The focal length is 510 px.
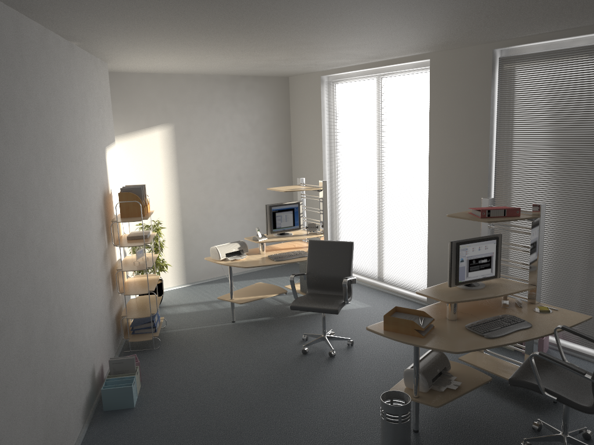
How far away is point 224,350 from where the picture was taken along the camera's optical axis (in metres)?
5.27

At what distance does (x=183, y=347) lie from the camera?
5373mm

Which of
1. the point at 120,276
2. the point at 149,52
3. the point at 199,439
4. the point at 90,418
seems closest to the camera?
the point at 199,439

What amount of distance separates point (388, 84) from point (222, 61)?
6.86 feet

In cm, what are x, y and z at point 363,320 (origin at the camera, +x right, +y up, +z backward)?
(78, -113, -596)

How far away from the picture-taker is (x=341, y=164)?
24.9ft

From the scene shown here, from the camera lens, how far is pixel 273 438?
148 inches

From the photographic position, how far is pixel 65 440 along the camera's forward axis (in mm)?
3543

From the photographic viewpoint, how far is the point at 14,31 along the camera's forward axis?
307 cm

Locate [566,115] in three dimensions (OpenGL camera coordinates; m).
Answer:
(2.48, 0.98, -4.73)

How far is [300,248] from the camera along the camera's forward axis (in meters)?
6.43

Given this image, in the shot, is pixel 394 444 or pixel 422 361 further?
pixel 422 361

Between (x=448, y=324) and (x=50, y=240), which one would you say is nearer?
(x=50, y=240)

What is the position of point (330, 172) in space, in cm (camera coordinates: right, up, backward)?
(51, 75, -775)

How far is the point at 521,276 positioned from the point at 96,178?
436 centimetres

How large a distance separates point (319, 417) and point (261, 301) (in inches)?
111

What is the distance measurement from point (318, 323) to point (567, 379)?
9.61ft

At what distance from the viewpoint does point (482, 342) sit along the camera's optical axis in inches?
140

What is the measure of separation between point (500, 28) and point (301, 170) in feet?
13.8

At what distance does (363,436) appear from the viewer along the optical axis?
12.3 ft

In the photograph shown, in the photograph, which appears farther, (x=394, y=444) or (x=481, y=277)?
(x=481, y=277)

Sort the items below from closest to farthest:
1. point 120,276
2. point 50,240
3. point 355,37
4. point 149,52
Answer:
point 50,240 < point 355,37 < point 149,52 < point 120,276

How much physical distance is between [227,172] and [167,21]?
4.12 m
